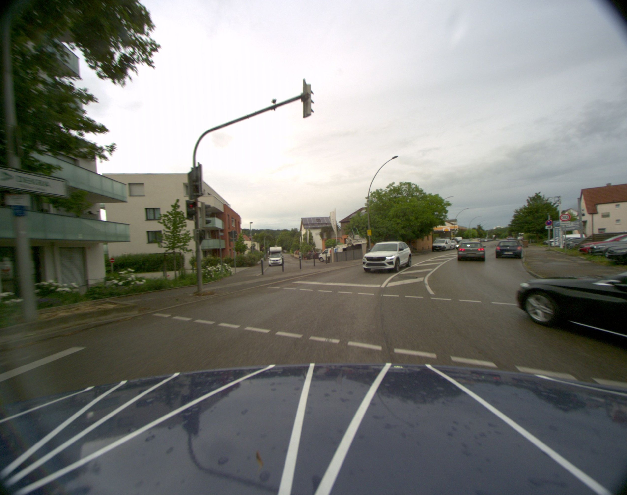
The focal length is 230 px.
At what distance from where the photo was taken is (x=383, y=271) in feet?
44.5

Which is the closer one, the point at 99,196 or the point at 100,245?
the point at 99,196

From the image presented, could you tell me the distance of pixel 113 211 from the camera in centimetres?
2748

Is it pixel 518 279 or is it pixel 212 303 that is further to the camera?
pixel 518 279

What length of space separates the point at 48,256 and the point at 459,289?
67.9 feet

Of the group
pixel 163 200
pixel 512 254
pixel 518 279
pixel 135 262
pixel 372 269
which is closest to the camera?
pixel 518 279

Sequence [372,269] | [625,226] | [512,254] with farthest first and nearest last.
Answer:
[625,226]
[512,254]
[372,269]

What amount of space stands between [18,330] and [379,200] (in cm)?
3269

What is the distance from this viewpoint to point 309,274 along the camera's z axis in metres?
12.9

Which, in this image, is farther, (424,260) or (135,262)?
(135,262)

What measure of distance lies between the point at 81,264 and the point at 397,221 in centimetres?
3037

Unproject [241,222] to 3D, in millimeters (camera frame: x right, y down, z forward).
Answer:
(-15536, -5383, 48528)

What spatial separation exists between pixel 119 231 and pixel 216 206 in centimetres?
1515

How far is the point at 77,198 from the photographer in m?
6.43

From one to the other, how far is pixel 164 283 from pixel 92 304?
9.30ft

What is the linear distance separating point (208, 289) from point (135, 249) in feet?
84.5

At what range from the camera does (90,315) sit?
5145 millimetres

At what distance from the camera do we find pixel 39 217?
10371 millimetres

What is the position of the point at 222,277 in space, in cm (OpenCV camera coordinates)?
(-494, 162, 1227)

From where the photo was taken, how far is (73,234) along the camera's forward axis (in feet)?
39.5

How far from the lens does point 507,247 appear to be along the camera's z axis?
722 inches

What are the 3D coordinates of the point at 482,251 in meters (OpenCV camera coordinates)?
(11.77, 0.28, 15.76)

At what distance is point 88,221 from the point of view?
12932 mm
